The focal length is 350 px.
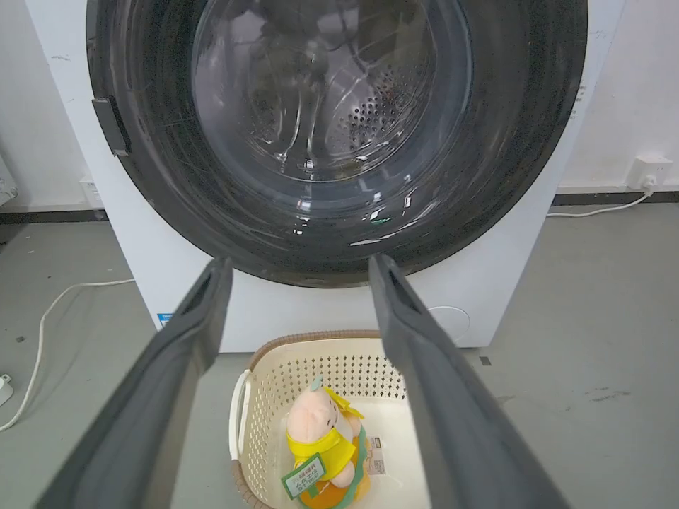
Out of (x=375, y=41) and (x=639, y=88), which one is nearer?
(x=375, y=41)

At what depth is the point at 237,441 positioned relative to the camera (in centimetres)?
39.2

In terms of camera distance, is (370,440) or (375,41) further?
(370,440)

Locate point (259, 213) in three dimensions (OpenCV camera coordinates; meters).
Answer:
(-0.107, -0.054, 0.444)

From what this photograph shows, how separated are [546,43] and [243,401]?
526 mm

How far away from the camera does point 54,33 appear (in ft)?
1.02

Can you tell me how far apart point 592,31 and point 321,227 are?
1.176 ft

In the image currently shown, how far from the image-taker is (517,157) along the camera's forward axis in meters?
0.39

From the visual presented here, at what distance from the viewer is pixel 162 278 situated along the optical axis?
0.52 metres

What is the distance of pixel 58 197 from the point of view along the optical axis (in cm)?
100.3

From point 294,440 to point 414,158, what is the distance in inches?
15.22

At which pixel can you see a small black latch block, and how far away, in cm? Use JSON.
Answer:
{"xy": [112, 127], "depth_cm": 34.1}

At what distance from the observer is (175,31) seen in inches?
12.87

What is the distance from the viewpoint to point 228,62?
14.58 inches

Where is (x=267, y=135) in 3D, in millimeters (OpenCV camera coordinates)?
(-94, -154, 434)

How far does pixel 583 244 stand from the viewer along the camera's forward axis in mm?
976

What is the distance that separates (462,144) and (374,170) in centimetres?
11.7

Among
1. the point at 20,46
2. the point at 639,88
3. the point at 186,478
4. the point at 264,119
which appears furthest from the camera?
the point at 639,88
